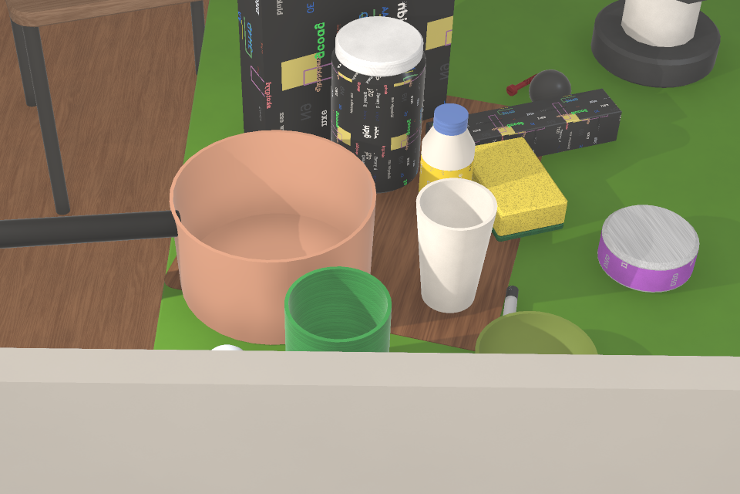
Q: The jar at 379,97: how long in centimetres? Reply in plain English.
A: Tip to tip, the jar at 379,97 measures about 16.3cm.
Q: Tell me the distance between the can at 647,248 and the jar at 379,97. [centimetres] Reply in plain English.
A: The direct distance between the can at 647,248 and the jar at 379,97 works out to 26.8cm.
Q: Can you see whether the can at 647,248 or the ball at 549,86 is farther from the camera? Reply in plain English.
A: Comparing the ball at 549,86 and the can at 647,248, the more distant object is the ball.
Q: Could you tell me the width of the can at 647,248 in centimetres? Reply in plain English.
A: The real width of the can at 647,248 is roughly 8.3cm.
